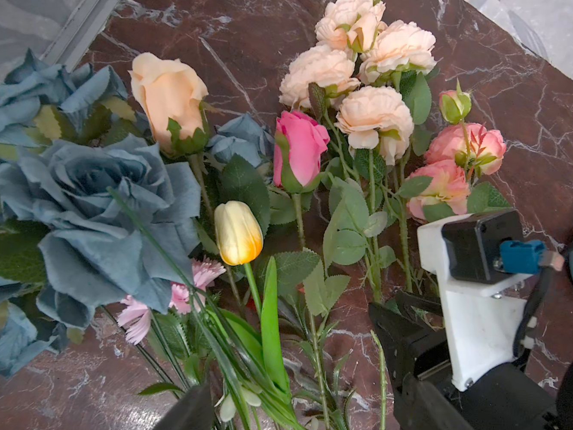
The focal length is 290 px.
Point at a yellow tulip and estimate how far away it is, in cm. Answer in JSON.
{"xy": [240, 240], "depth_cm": 20.2}
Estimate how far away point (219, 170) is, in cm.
23.2
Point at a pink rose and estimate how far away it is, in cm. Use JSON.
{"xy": [308, 137], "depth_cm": 21.9}
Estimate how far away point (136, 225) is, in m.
0.137
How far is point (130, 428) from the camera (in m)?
0.246
